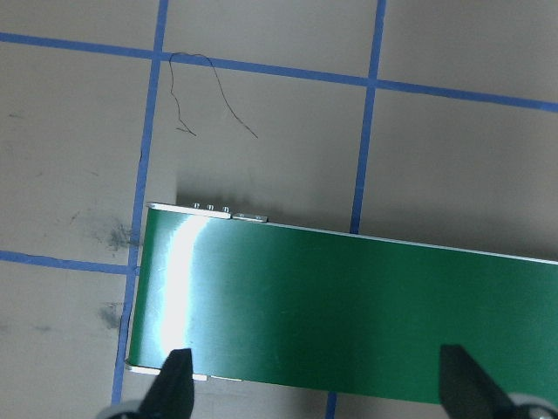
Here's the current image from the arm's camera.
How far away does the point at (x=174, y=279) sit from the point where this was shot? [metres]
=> 0.385 metres
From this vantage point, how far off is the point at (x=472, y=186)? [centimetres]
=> 45.7 centimetres
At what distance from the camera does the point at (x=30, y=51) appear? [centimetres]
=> 44.7 centimetres
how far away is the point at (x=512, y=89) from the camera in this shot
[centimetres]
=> 45.7 centimetres
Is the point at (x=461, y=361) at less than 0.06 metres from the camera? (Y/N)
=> N
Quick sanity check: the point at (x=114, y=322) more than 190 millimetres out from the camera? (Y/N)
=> Y
